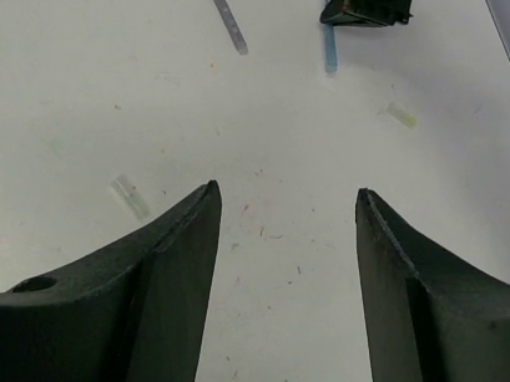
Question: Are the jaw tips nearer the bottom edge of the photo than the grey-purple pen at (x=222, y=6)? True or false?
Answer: True.

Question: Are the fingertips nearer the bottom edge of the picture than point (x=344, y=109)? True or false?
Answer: True.

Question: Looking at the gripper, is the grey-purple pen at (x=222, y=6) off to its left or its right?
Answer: My answer: left.

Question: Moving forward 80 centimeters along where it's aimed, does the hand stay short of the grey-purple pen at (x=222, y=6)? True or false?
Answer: false

